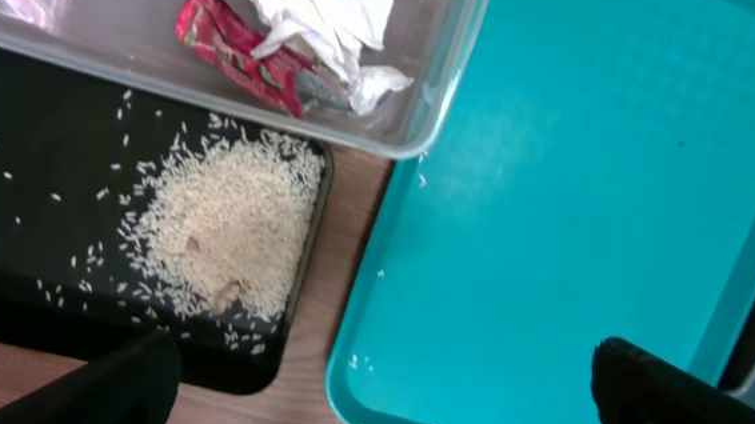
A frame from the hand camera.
**Question:** Per the end effector's camera, does it need to go up or down to point at the red wrapper?
**Answer:** up

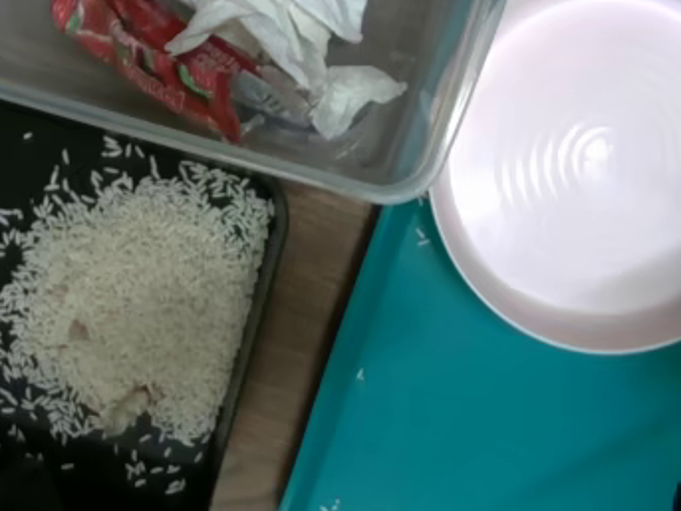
**Question:** Per the end effector's camera, does it need to go up or down to point at the red wrapper?
**Answer:** up

